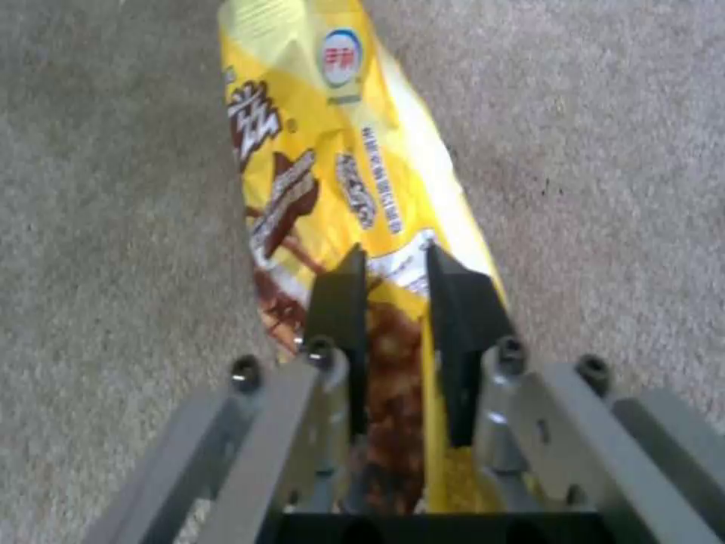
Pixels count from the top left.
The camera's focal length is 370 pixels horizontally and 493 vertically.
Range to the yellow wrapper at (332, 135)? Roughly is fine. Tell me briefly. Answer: About 0.13 m from the camera.
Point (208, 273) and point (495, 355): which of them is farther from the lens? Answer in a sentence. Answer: That's point (208, 273).
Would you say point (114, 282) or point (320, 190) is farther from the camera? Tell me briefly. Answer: Looks like point (114, 282).
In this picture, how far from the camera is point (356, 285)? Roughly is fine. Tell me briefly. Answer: 0.10 m or so.
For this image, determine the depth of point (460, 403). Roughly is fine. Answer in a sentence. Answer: The camera is 0.09 m from point (460, 403).
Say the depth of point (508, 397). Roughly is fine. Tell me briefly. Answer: 0.08 m, roughly.
